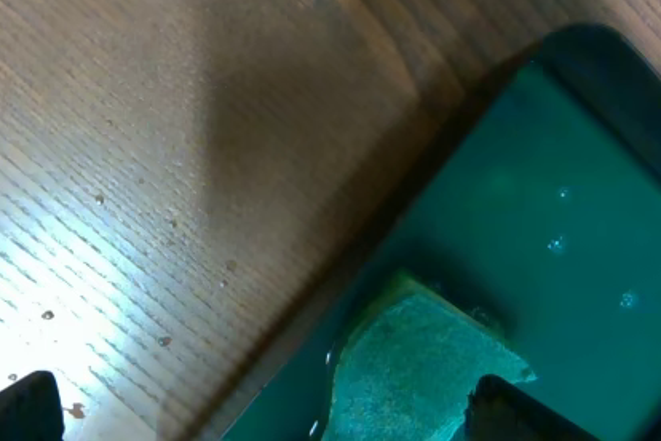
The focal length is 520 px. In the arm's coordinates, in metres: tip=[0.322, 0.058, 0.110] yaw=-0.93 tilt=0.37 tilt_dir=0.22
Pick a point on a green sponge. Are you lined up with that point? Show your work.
Green sponge: pixel (419, 352)
Where the gripper would land: (217, 263)
Offset right in the image ~ 0.077 m
Offset up in the image ~ -0.031 m
Image right, in the arm's axes = (cos(yaw), sin(yaw)) = (cos(-0.93), sin(-0.93)) = (0.598, -0.802)
Image up, in the arm's axes = (-sin(yaw), cos(yaw)) = (0.802, 0.598)
Move = offset right * image right + offset up * image up = 0.077 * (0.598, -0.802) + (-0.031) * (0.802, 0.598) = (0.021, -0.080) m
Goal = tip + move = (0.322, 0.058) + (0.021, -0.080) = (0.343, -0.022) m
Length of the move = sqrt(0.021**2 + (-0.080)**2) = 0.083 m
Lined up (within 0.02 m)? 0.083 >= 0.02, so no
